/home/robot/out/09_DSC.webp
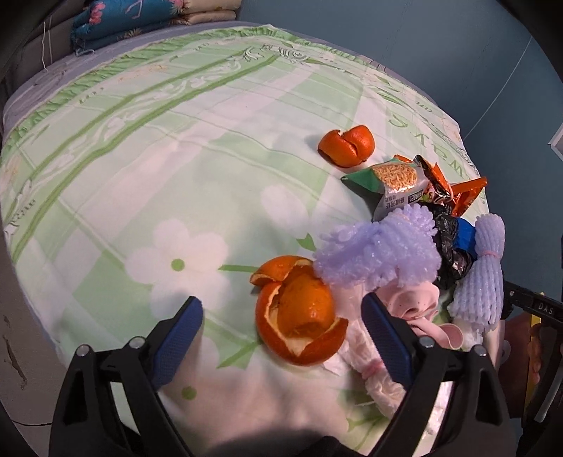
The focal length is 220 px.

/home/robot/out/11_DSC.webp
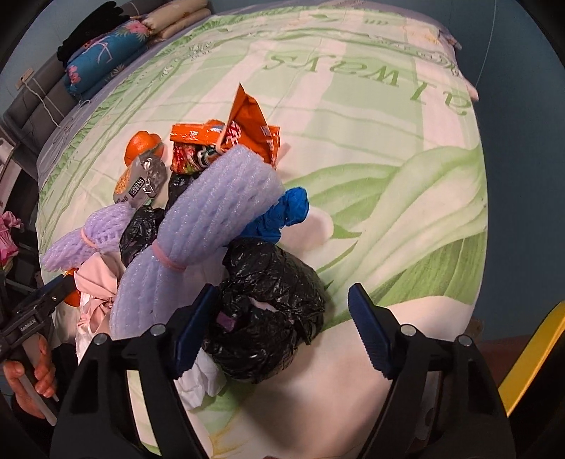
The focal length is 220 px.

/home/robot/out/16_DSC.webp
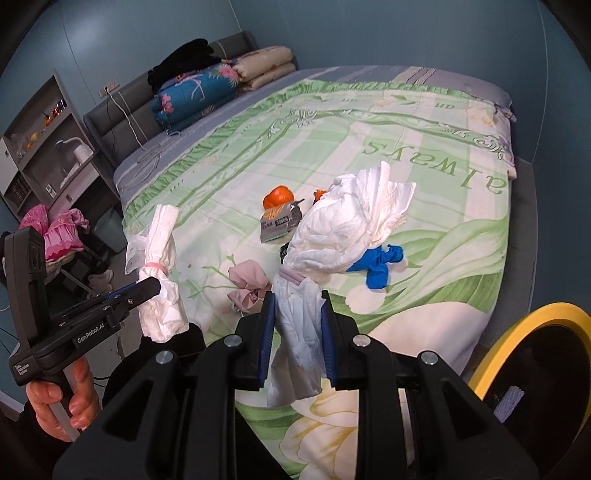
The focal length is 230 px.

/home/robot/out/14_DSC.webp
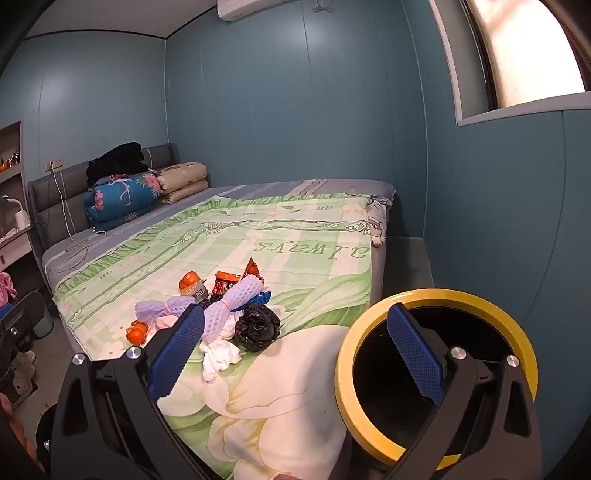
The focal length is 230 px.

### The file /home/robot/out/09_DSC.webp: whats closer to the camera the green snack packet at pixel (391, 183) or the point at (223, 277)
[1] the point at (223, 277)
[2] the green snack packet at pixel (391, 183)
[1]

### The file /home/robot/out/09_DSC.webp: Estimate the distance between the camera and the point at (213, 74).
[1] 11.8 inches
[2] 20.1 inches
[1]

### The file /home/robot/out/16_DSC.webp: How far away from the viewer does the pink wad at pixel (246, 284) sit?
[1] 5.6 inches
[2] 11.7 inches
[2]

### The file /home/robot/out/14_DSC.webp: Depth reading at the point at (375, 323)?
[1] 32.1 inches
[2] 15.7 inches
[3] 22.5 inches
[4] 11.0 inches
[4]

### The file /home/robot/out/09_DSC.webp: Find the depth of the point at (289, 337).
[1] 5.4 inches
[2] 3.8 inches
[2]

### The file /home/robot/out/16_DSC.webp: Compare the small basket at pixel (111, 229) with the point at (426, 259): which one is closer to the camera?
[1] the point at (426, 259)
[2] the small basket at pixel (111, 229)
[1]

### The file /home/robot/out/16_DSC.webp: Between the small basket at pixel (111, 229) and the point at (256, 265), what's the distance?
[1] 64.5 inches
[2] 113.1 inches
[1]

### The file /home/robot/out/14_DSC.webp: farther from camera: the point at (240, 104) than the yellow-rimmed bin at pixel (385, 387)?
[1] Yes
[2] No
[1]

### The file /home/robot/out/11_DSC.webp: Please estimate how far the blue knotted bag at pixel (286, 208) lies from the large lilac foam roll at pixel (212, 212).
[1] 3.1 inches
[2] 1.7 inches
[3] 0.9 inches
[2]

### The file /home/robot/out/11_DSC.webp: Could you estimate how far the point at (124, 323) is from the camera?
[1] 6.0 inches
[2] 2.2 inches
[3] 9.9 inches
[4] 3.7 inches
[4]

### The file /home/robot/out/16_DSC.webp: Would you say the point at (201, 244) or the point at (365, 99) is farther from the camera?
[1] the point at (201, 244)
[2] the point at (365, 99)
[2]

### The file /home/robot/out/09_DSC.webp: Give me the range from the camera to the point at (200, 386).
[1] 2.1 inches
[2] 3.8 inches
[2]

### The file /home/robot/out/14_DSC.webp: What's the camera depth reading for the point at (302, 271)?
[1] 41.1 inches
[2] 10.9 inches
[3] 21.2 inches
[3]

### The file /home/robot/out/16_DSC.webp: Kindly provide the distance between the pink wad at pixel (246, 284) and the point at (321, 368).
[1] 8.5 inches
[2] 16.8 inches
[1]

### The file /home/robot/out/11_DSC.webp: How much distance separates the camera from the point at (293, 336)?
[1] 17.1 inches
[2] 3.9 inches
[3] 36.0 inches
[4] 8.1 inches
[2]

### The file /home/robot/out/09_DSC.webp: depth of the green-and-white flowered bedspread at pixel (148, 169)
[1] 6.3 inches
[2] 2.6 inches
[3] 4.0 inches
[1]

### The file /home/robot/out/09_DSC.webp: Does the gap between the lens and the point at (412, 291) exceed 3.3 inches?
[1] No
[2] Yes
[2]

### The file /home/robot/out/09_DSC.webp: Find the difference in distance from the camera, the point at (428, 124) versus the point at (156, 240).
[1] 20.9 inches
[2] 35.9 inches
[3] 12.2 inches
[3]

